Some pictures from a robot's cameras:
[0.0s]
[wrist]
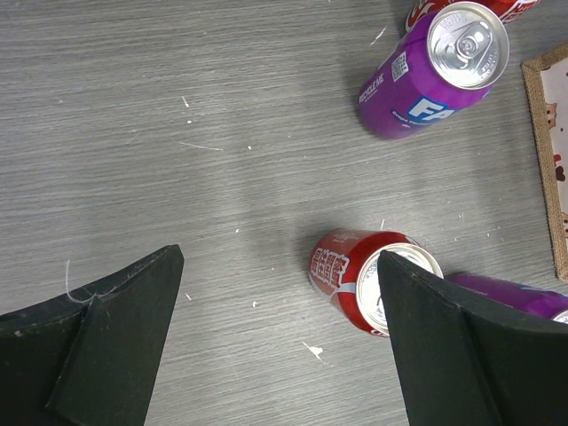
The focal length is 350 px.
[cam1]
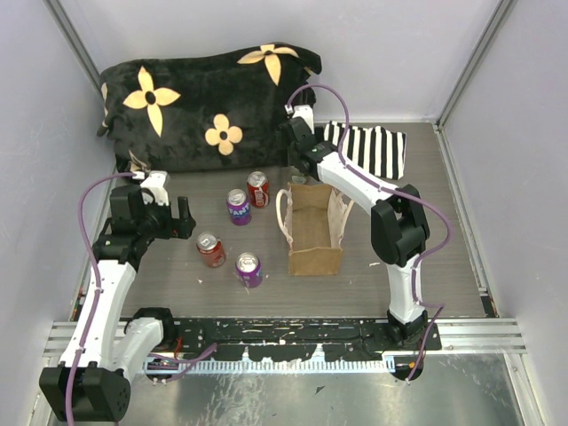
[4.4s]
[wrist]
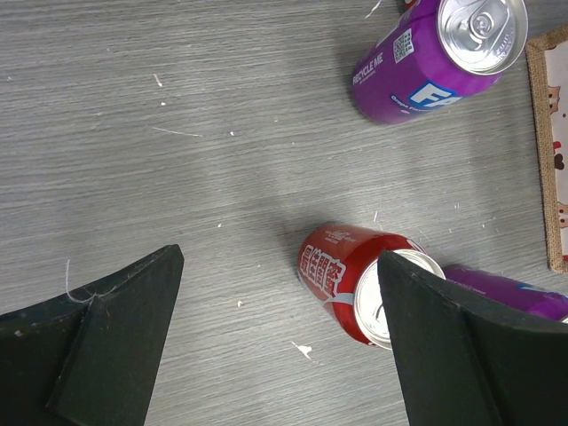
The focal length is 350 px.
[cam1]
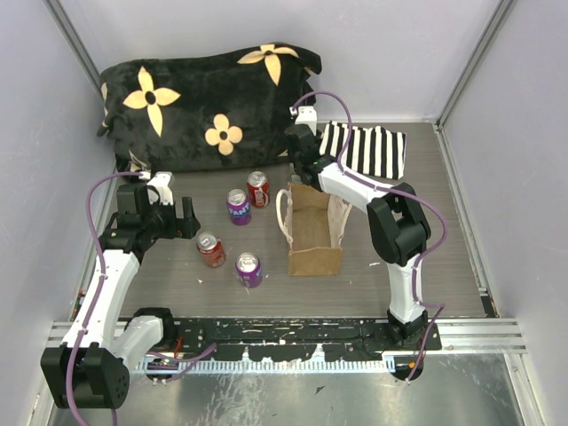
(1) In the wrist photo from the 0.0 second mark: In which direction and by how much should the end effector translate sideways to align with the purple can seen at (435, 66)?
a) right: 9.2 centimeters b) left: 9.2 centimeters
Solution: a)
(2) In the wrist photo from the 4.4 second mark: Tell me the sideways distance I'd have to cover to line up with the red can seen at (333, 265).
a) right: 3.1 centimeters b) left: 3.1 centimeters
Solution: a)
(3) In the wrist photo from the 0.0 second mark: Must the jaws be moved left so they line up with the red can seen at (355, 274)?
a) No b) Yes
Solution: a)
